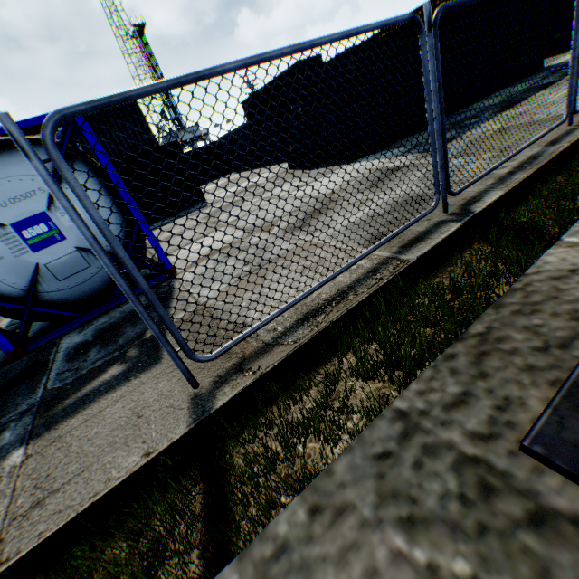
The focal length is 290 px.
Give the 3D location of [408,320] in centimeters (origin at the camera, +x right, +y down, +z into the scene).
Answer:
(102, 27, 248)

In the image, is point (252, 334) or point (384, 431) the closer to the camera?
point (384, 431)

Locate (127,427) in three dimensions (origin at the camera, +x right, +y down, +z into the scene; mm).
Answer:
(-1379, 1172, 2459)

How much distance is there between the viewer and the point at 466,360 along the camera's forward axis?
1321 mm

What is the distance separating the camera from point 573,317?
1.32 m

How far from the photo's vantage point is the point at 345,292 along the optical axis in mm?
3088

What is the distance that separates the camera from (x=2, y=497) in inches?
89.3

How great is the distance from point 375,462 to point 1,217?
19.3 feet

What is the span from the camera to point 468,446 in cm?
103

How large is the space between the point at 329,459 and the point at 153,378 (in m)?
2.04

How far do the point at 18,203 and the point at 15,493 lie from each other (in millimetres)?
4096

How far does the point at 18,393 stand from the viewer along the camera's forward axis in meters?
3.66

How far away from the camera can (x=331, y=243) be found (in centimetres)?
436

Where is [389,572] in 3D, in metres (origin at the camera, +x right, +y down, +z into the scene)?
(0.29, 0.81, 0.83)

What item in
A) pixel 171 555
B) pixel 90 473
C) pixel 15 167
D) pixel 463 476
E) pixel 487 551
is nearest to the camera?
pixel 487 551

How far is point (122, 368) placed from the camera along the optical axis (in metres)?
3.32

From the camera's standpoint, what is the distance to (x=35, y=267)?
466cm

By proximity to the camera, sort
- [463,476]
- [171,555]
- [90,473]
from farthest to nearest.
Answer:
[90,473], [171,555], [463,476]

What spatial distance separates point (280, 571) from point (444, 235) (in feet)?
11.3

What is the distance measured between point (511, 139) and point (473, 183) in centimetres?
288

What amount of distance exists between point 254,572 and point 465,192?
16.2 ft

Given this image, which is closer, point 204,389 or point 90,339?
point 204,389
